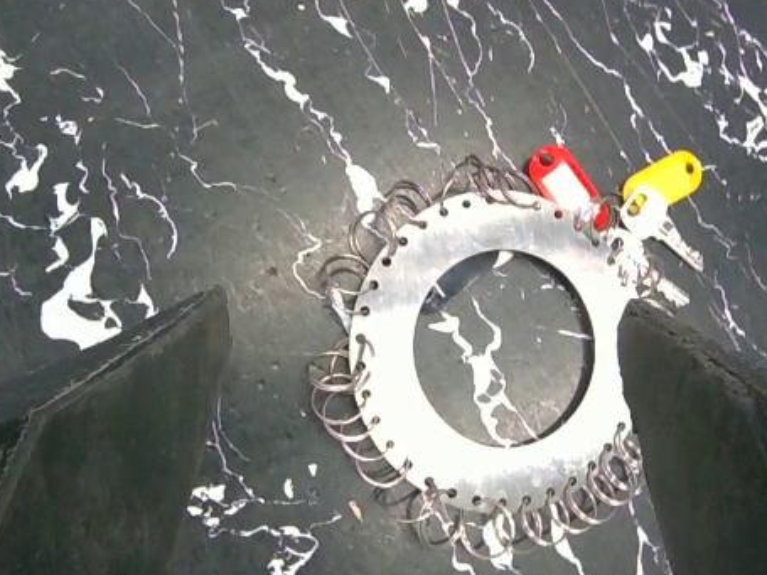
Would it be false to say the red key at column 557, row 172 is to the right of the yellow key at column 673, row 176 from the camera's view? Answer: yes
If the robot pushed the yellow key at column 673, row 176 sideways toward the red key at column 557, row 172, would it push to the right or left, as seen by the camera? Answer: left
